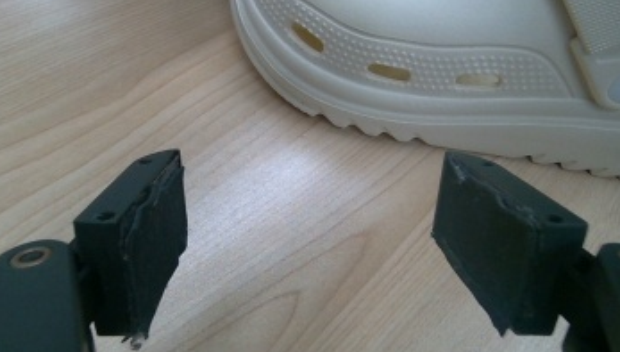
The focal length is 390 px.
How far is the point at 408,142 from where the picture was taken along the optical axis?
7.62 inches

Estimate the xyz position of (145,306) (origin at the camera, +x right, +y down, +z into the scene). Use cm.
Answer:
(-3.4, 2.7, 7.8)

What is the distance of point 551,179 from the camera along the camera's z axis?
7.74 inches

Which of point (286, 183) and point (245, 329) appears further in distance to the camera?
point (286, 183)

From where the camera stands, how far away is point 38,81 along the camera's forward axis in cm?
17.6

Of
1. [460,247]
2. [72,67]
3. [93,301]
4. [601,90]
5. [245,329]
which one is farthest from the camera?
[72,67]

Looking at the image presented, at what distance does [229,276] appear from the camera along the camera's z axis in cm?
14.9

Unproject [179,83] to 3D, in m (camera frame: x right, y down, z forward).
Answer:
(-0.065, -0.046, 0.189)

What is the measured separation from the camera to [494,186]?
8.6cm

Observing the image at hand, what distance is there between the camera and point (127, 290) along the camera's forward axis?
72 millimetres

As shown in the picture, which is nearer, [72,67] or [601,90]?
[601,90]

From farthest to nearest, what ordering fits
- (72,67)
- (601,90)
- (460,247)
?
(72,67) → (601,90) → (460,247)

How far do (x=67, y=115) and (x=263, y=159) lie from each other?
0.092 meters

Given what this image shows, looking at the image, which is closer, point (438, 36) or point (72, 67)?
point (438, 36)

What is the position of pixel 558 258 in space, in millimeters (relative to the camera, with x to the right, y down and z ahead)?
(46, 15, 75)

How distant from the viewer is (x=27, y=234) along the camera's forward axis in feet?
0.469

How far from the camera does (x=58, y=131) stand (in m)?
0.166

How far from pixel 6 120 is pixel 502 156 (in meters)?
0.234

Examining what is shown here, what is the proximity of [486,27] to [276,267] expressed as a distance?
12.7 cm

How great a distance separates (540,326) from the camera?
8.0 cm

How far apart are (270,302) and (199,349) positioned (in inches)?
1.19

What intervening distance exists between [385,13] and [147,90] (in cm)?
11.4
